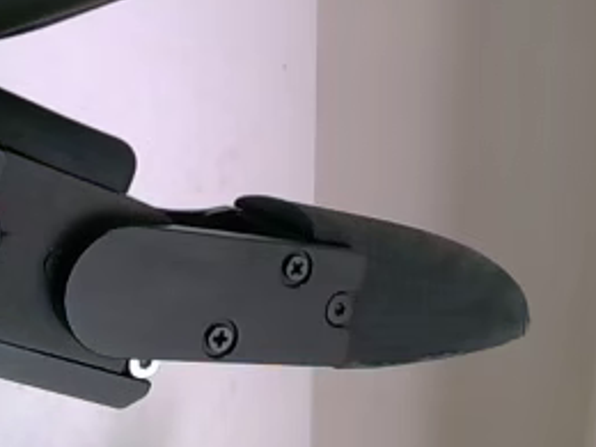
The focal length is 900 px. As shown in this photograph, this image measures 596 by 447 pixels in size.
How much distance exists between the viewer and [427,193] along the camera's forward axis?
1.680 ft

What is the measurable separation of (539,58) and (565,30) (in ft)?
0.059

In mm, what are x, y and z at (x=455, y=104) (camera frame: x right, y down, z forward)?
(82, -64, 490)

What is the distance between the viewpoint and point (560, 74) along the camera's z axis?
1.518 feet

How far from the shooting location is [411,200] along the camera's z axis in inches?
20.36

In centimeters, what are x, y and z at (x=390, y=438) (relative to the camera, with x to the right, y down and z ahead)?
(5.4, 12.9, 57.0)

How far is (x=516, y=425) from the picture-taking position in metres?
0.532

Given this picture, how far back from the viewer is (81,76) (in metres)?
0.288

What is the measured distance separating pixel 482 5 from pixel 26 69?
0.281m

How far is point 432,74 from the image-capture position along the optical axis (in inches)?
19.32

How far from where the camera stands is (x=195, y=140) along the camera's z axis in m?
0.379

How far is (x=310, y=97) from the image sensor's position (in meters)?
0.514

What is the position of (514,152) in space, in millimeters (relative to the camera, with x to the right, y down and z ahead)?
(110, -38, 484)

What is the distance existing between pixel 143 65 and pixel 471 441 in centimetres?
32.5

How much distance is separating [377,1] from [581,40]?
0.106 meters

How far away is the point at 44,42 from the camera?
0.265m
